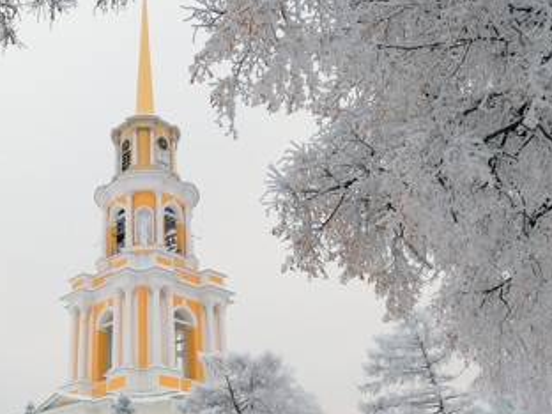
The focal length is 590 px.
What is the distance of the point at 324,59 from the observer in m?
4.37

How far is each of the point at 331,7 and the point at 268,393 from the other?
23606mm

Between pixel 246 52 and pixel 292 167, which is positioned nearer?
pixel 246 52

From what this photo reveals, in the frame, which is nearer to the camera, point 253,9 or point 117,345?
point 253,9

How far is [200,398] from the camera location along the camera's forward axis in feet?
84.9

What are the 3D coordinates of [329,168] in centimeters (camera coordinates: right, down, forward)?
(46, -34, 595)

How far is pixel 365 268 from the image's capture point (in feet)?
20.4

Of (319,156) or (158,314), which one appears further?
(158,314)

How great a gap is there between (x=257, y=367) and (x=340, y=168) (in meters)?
21.7

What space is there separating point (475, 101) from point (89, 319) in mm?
34334

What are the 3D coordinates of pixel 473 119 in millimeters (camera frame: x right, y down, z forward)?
(1316, -591, 4550)

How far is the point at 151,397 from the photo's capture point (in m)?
29.6

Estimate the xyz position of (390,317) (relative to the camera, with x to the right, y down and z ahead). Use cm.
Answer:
(118, 124, 681)

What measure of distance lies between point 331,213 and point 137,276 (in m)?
28.3

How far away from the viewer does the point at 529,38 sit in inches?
147

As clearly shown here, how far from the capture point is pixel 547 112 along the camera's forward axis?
13.9ft

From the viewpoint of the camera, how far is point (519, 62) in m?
3.81

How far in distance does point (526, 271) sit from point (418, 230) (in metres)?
2.47

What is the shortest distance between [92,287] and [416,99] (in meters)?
33.5

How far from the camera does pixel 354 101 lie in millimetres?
6263

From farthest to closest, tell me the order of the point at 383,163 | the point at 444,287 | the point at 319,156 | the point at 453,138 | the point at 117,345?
the point at 117,345, the point at 444,287, the point at 319,156, the point at 383,163, the point at 453,138

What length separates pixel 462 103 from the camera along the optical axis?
4495 millimetres

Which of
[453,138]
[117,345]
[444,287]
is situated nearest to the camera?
[453,138]
